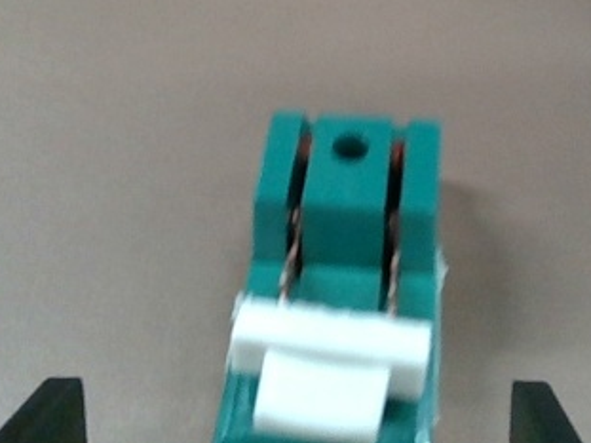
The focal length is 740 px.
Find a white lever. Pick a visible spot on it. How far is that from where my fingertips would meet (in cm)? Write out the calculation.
Where the fingertips would meet: pixel (298, 423), depth ≈ 16.4 cm
White lever: pixel (329, 371), depth ≈ 13.9 cm
Forward = object depth - fingertip depth = 13.9 - 16.4 = -2.5 cm
Right of the fingertips ≈ 0.8 cm
Down from the fingertips ≈ -2.0 cm
Distance = √(forward² + right² + down²) = √((-2.5)² + 0.8² + (-2.0)²) = 3.3 cm
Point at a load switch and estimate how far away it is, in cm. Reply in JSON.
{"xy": [348, 183], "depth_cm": 16.4}
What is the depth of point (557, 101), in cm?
24.4
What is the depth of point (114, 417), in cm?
17.9
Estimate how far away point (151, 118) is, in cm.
24.3
